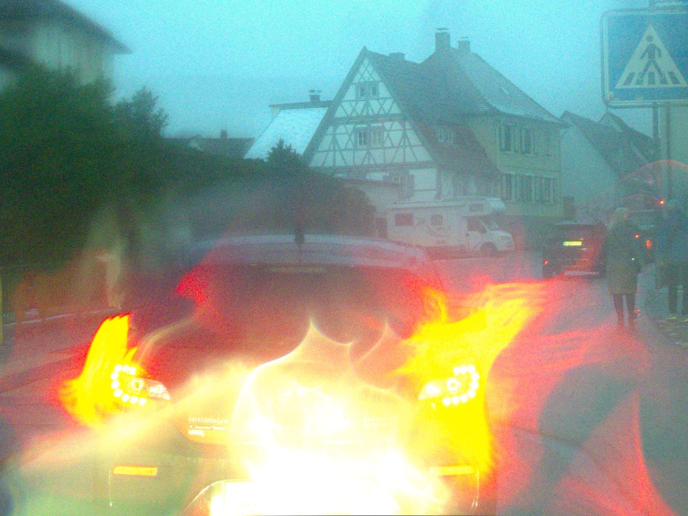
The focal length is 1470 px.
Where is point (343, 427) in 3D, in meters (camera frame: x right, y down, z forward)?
(0.00, 0.63, 5.52)

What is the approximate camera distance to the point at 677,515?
7.68 metres

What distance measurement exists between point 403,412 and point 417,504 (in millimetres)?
345

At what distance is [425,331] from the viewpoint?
5.62 metres

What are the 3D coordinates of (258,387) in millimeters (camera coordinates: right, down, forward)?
(-323, 485, 5551)

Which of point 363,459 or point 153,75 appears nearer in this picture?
point 363,459

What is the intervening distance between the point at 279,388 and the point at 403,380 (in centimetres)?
47

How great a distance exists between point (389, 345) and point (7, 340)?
1449cm

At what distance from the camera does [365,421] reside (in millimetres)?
5536

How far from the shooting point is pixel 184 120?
3156 centimetres

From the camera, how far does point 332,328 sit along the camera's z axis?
555cm

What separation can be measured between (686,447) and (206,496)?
205 inches

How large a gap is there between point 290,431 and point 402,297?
2.18 feet

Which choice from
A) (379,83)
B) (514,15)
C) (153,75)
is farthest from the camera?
(379,83)

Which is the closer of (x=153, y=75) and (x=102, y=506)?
(x=102, y=506)

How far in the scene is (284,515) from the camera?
543 centimetres

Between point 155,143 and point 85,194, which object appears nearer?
point 85,194

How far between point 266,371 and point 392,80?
72.2 metres

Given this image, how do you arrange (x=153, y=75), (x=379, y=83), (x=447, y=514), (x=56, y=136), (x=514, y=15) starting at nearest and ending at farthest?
1. (x=447, y=514)
2. (x=514, y=15)
3. (x=56, y=136)
4. (x=153, y=75)
5. (x=379, y=83)

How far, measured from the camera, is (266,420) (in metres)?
5.54

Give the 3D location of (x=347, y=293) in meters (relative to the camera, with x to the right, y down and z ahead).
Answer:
(0.01, 0.14, 5.74)

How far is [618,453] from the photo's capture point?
32.4 ft

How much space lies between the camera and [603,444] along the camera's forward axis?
10.1 metres
